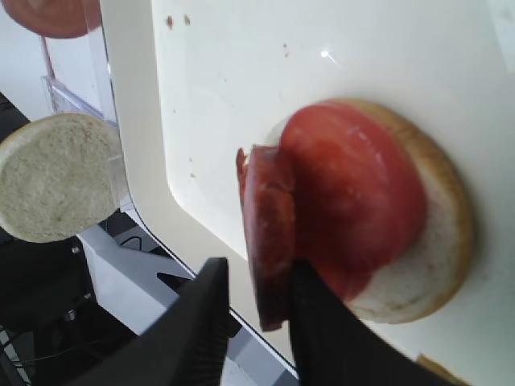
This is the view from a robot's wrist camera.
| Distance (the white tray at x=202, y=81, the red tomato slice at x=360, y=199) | 11.1 cm. |
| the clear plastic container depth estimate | 31.9 cm. |
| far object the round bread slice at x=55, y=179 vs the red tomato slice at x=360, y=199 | The round bread slice. |
